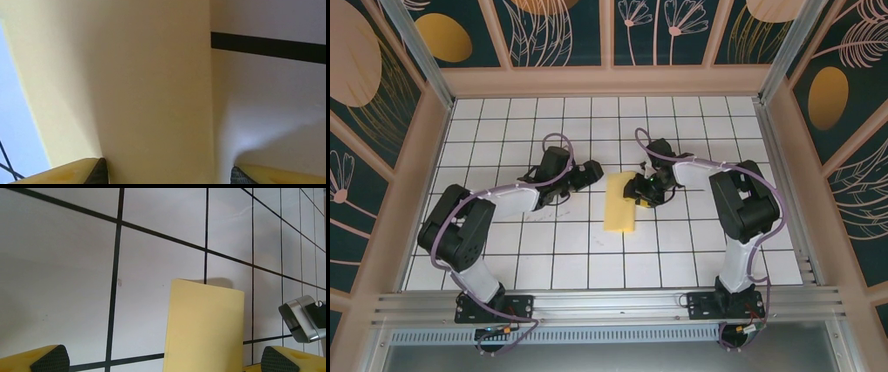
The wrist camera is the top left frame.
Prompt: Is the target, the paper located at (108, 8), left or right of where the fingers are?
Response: Should be left.

